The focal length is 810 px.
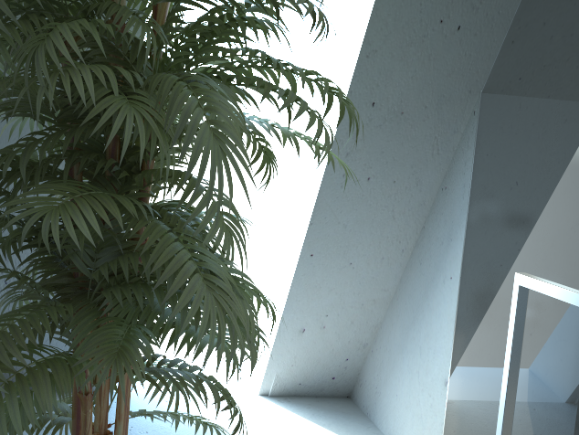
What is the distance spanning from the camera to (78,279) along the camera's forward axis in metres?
1.61

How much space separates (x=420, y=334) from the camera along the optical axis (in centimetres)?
305

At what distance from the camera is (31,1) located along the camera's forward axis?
1.51 metres

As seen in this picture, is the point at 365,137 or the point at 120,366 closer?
the point at 120,366

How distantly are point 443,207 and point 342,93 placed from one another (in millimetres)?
1416

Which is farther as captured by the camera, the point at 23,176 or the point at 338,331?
the point at 338,331

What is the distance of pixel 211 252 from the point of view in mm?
1405

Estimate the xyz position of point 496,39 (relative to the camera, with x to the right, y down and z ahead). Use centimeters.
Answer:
(64, -55, 259)

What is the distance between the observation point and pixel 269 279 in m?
3.62

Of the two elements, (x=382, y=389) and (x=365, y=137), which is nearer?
(x=365, y=137)

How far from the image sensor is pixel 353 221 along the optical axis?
120 inches

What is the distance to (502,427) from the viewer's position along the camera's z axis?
216cm

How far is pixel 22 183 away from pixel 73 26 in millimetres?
434

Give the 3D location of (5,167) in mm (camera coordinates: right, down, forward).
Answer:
(-511, -90, 1432)

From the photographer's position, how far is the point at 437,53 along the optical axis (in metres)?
2.59

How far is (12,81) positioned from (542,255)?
155 cm

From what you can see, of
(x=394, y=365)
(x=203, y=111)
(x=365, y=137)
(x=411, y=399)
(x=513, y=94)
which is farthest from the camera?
(x=394, y=365)

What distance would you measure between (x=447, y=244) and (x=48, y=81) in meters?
1.94

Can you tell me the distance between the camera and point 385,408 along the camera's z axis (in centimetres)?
335

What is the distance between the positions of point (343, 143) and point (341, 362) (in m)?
1.23

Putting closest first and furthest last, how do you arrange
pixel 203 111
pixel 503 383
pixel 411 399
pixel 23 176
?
pixel 203 111
pixel 23 176
pixel 503 383
pixel 411 399

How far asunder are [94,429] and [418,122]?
157cm

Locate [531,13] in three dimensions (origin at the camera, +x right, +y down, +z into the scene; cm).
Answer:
(70, -59, 243)
